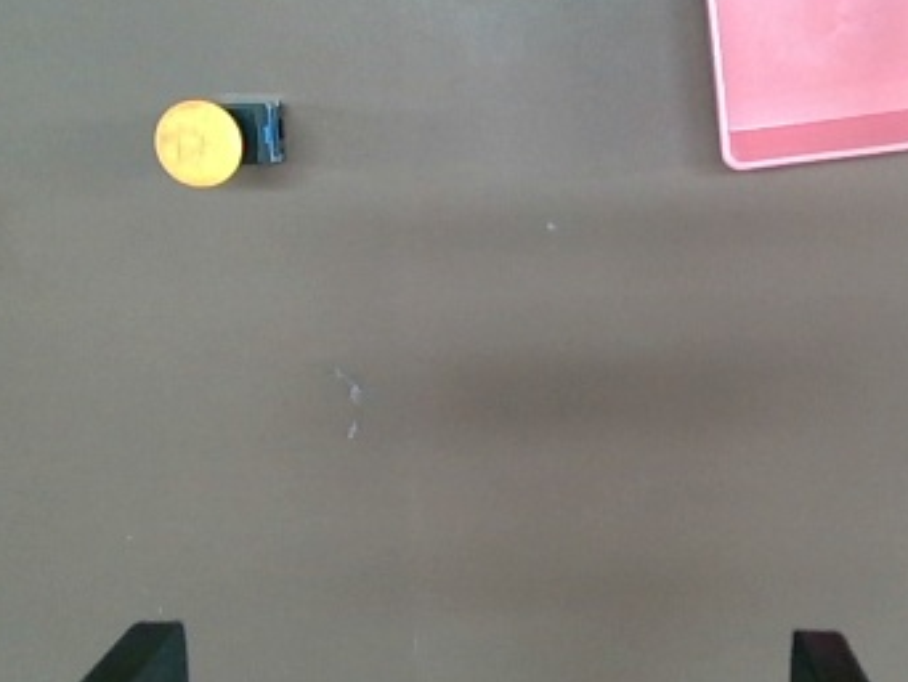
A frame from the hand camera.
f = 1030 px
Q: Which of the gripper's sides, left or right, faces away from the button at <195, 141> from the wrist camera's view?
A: Right.
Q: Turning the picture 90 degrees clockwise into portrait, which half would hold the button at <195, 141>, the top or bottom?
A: Top.
